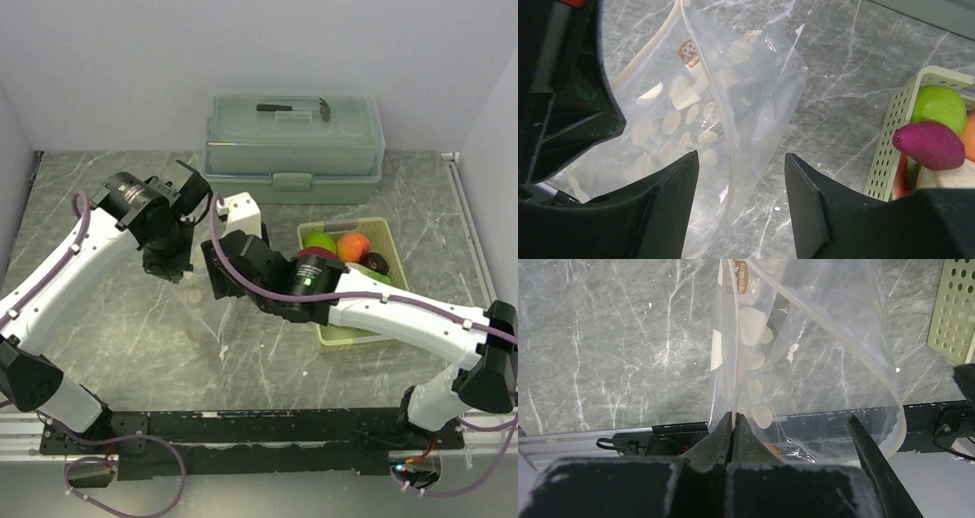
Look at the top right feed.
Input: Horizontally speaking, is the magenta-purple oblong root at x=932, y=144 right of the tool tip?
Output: Yes.
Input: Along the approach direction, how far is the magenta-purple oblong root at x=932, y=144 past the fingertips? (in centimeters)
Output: ~6.3 cm.
